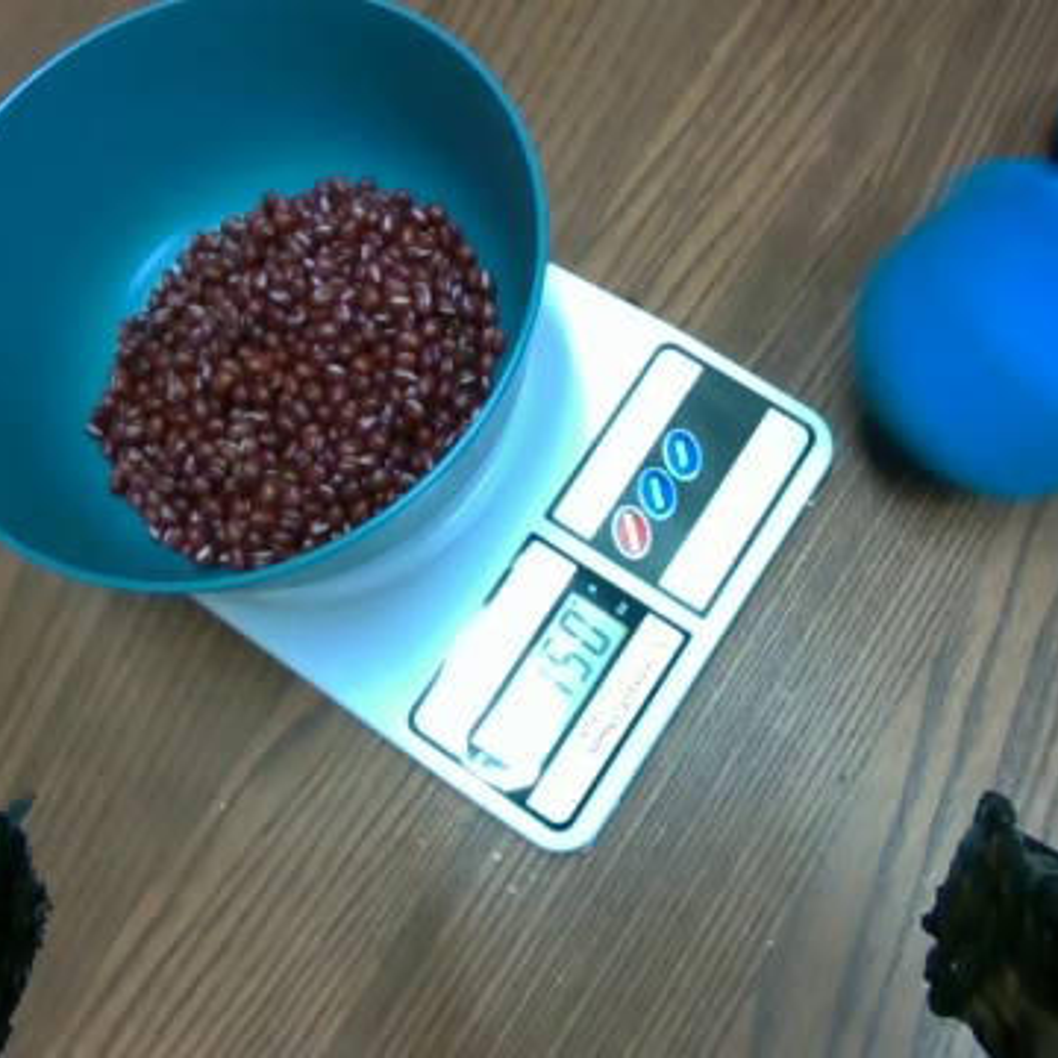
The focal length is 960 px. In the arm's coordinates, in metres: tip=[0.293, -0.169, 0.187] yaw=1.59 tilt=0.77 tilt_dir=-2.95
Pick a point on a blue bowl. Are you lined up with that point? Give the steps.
Blue bowl: pixel (224, 101)
Spot straight below the gripper: (609, 846)
Gap right in the image ~ -0.105 m
Gap up in the image ~ 0.210 m
Image right, in the arm's axes = (cos(yaw), sin(yaw)) = (cos(1.59), sin(1.59)) = (-0.019, 1.000)
Image up, in the arm's axes = (-sin(yaw), cos(yaw)) = (-1.000, -0.019)
Move = gap right * image right + gap up * image up = -0.105 * (-0.019, 1.000) + 0.210 * (-1.000, -0.019) = (-0.208, -0.109) m
New position = tip + move = (0.293, -0.169) + (-0.208, -0.109) = (0.085, -0.278) m
Distance to move = sqrt((-0.208)**2 + (-0.109)**2) = 0.235 m
Lined up (within 0.02 m)? 0.235 >= 0.02, so no
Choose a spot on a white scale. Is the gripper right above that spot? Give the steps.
White scale: pixel (512, 642)
Spot straight below the gripper: (609, 846)
Gap right in the image ~ -0.026 m
Gap up in the image ~ 0.057 m
Image right, in the arm's axes = (cos(yaw), sin(yaw)) = (cos(1.59), sin(1.59)) = (-0.019, 1.000)
Image up, in the arm's axes = (-sin(yaw), cos(yaw)) = (-1.000, -0.019)
Move = gap right * image right + gap up * image up = -0.026 * (-0.019, 1.000) + 0.057 * (-1.000, -0.019) = (-0.057, -0.027) m
New position = tip + move = (0.293, -0.169) + (-0.057, -0.027) = (0.236, -0.196) m
Distance to move = sqrt((-0.057)**2 + (-0.027)**2) = 0.063 m
Lined up (within 0.02 m)? 0.063 >= 0.02, so no
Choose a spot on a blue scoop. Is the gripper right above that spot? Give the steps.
Blue scoop: pixel (1027, 386)
Spot straight below the gripper: (609, 846)
Gap right in the image ~ 0.110 m
Gap up in the image ~ 0.111 m
Image right, in the arm's axes = (cos(yaw), sin(yaw)) = (cos(1.59), sin(1.59)) = (-0.019, 1.000)
Image up, in the arm's axes = (-sin(yaw), cos(yaw)) = (-1.000, -0.019)
Move = gap right * image right + gap up * image up = 0.110 * (-0.019, 1.000) + 0.111 * (-1.000, -0.019) = (-0.113, 0.108) m
New position = tip + move = (0.293, -0.169) + (-0.113, 0.108) = (0.180, -0.061) m
Distance to move = sqrt((-0.113)**2 + 0.108**2) = 0.156 m
Lined up (within 0.02 m)? 0.156 >= 0.02, so no
